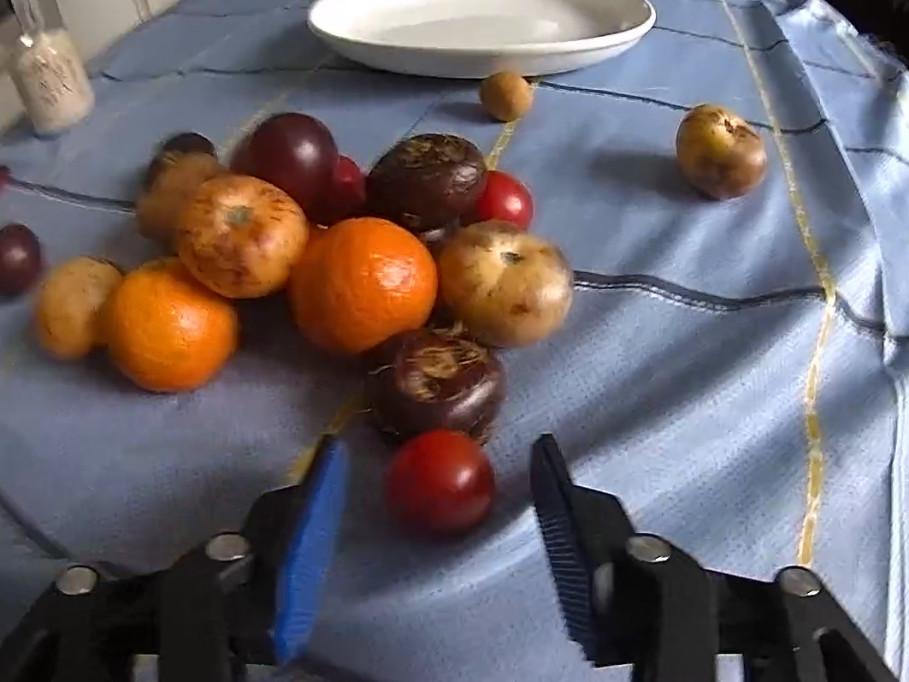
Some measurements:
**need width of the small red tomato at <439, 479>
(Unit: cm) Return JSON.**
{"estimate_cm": 2.5}

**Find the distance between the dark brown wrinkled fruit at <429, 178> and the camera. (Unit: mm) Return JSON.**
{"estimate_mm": 170}

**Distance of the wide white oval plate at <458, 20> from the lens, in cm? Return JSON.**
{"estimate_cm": 38.3}

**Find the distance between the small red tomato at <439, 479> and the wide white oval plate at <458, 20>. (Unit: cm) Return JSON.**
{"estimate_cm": 38.7}

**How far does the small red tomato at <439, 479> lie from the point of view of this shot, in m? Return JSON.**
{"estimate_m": 0.116}

